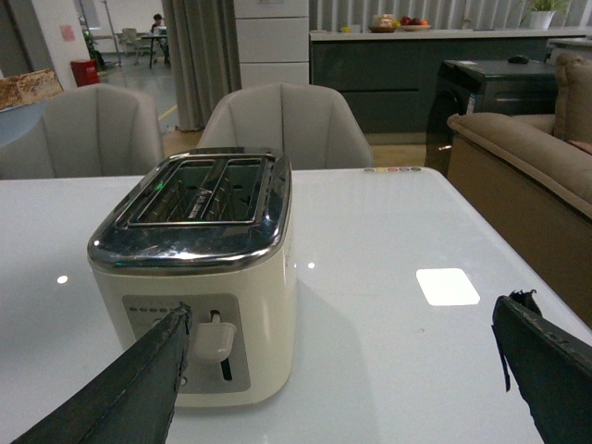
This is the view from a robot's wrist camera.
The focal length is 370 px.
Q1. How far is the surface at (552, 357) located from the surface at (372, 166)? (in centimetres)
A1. 89.8cm.

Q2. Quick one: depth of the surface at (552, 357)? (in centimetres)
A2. 7.8cm.

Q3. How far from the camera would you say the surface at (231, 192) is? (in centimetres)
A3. 41.9cm.

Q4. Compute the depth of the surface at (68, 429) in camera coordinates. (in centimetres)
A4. 6.1cm.

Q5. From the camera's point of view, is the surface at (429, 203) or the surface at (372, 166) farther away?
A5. The surface at (372, 166).

